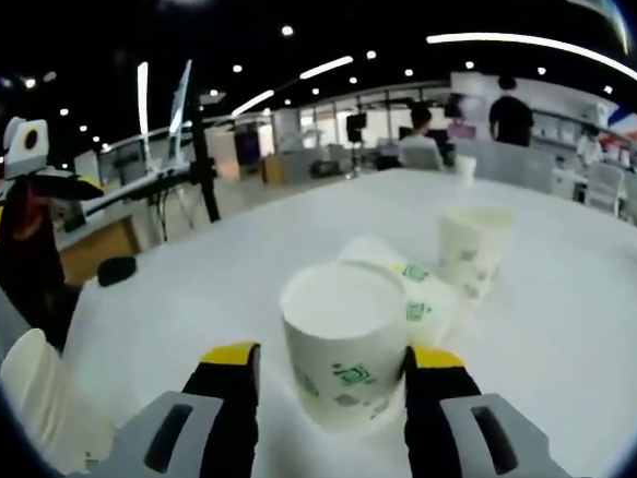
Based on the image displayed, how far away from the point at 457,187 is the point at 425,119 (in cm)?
181.1

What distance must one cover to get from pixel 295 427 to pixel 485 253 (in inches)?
6.84

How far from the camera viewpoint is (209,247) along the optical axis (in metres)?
0.356

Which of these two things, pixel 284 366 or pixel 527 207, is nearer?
pixel 284 366

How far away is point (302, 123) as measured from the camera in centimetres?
619.6

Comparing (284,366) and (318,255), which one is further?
(318,255)

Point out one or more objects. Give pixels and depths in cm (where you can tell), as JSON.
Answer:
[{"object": "upright paper cup", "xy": [341, 339]}, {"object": "tripod stand", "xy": [199, 165], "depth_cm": 58.9}, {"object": "small cup", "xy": [467, 167], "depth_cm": 70.4}, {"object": "white table", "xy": [188, 296], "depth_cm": 22.8}]

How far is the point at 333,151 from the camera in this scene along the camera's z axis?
21.341 ft

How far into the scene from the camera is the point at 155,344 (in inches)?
6.19

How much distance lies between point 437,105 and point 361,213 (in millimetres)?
6546

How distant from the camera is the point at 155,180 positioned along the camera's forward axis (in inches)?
15.86

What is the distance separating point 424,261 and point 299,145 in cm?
653.3

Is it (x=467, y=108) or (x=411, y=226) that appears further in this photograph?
(x=467, y=108)

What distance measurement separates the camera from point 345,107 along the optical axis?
19.581ft

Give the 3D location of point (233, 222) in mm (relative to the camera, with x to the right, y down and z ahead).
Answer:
(-183, -37, 474)

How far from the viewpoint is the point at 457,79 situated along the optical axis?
3.743 metres

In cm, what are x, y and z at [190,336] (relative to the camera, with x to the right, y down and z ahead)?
(-11.4, 8.5, 17.0)

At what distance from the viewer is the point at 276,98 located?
5846 millimetres
